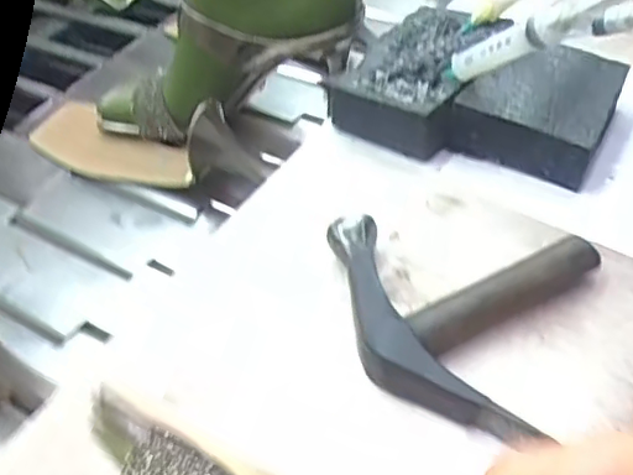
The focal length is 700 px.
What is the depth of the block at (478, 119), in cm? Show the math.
Edges: (329, 83), (592, 163)
True span ≈ 18.0 cm
Span in pixels = √((592 − 329)² + (163 − 83)²) = 275 px
Distance from the camera = focal length × true span / span in pixels = 700 × 18.0 / 275 = 45.8 cm
